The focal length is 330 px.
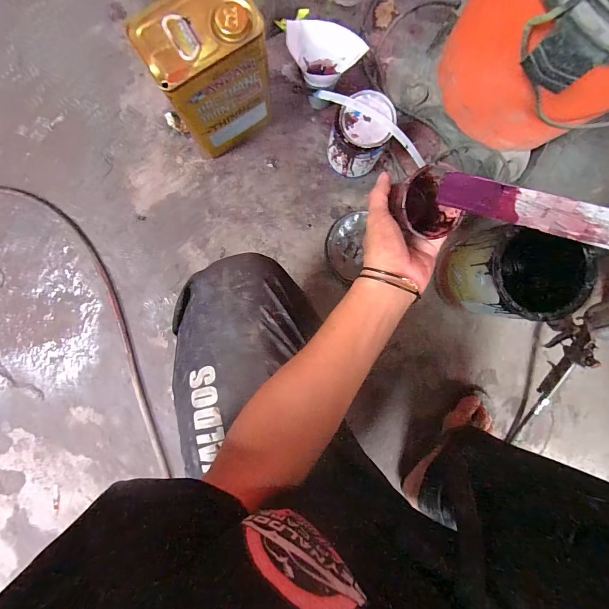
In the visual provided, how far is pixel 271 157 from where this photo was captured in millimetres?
663

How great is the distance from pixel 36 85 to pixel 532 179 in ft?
3.22

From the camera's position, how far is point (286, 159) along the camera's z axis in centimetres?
66.5

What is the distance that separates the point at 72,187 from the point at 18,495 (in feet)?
2.00

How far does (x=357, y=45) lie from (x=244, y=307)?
48.9 centimetres

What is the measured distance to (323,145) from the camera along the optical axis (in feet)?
2.18

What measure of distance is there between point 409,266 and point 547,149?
53.4cm

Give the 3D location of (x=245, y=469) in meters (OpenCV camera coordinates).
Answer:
(-0.050, 0.141, 0.284)

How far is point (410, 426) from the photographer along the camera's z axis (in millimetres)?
702

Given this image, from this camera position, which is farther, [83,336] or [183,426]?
[83,336]

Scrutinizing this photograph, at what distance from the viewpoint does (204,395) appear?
35.0cm

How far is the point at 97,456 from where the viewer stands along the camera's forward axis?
0.67 metres

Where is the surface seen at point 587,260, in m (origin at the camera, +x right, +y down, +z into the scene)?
(0.427, -0.067, 0.499)

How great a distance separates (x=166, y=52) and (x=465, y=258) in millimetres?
541

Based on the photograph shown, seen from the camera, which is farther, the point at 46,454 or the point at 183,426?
the point at 46,454

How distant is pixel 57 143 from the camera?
620mm

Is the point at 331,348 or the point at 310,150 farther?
the point at 310,150

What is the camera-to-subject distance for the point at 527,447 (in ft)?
2.29

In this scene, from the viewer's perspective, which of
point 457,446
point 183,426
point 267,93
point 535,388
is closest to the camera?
point 183,426

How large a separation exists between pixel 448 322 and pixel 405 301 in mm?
399

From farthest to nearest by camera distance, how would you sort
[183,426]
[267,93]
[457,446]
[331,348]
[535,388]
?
1. [535,388]
2. [457,446]
3. [267,93]
4. [183,426]
5. [331,348]

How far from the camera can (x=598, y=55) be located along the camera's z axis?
352 millimetres

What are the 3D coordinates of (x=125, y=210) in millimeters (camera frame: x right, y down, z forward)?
(-355, -187, 646)
